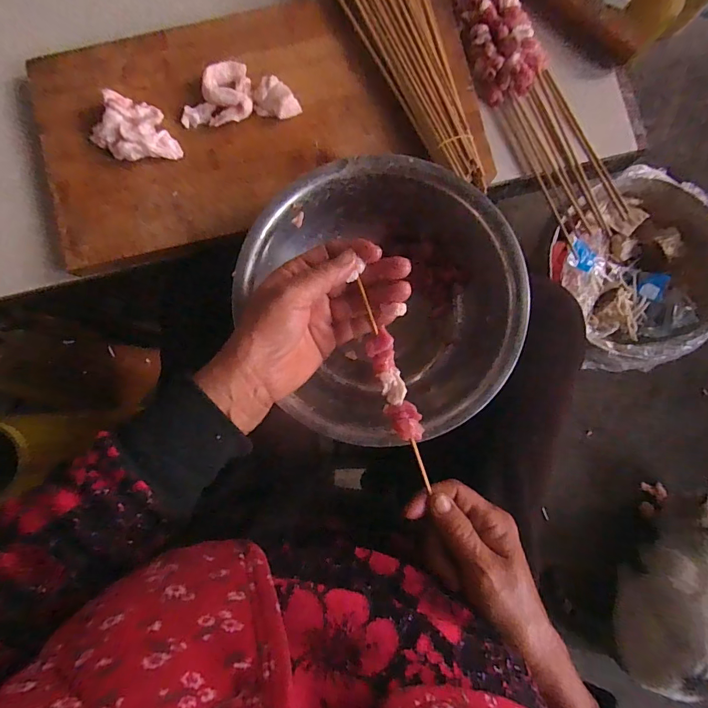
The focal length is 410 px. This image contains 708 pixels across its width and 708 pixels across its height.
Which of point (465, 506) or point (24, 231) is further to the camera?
point (24, 231)

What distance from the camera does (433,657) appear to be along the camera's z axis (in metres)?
0.221

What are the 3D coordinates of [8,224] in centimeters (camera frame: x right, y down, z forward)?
(-32.8, -12.3, 39.0)

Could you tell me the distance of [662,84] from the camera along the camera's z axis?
836 mm

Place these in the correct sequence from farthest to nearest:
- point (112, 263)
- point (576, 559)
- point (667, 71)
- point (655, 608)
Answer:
1. point (667, 71)
2. point (576, 559)
3. point (655, 608)
4. point (112, 263)

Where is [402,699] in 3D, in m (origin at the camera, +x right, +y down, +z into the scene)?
(0.022, 0.161, 0.192)

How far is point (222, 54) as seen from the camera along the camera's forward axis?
38.2 cm

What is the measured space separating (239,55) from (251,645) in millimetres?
454

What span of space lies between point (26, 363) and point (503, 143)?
68.4cm

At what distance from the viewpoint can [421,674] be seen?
0.212 meters

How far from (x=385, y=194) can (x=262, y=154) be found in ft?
0.390

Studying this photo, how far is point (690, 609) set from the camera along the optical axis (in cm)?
63.1

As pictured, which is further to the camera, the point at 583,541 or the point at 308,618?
the point at 583,541

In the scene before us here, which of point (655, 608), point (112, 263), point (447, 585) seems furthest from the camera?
point (655, 608)

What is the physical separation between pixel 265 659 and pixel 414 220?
0.345 metres

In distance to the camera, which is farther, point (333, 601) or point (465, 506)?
point (465, 506)

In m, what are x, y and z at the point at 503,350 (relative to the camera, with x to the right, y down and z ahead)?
(0.117, -0.003, 0.321)

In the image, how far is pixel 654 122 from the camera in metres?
0.826

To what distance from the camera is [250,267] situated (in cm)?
33.1

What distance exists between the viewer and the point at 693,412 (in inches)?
32.00

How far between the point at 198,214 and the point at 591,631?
90.8cm

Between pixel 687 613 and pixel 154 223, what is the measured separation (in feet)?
2.960

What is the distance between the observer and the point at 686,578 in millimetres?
649
